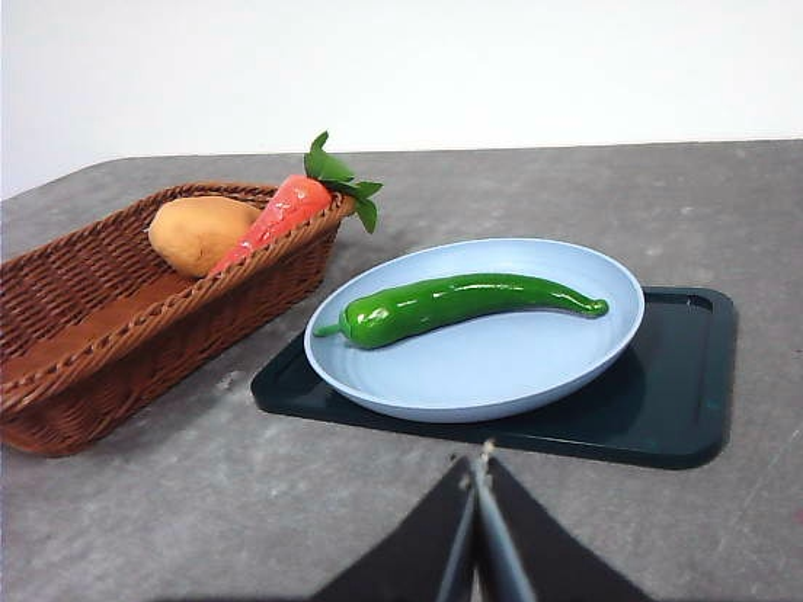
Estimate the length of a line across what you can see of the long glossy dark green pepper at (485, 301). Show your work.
Physical size ~ 14.7 cm
Endpoints: (336, 323), (574, 289)
Size in the image = sqrt((574 - 336)**2 + (323 - 289)**2) = 240 px
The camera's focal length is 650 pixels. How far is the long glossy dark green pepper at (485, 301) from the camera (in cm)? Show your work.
Depth = focal length * physical size / size in the image = 650 * 14.7 / 240 = 39.8 cm
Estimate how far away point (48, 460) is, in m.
0.362
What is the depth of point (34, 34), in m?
0.861
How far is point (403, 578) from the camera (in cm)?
8.3
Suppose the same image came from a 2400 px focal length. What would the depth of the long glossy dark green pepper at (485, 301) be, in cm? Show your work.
Depth = focal length * physical size / size in the image = 2400 * 14.7 / 240 = 147.0 cm
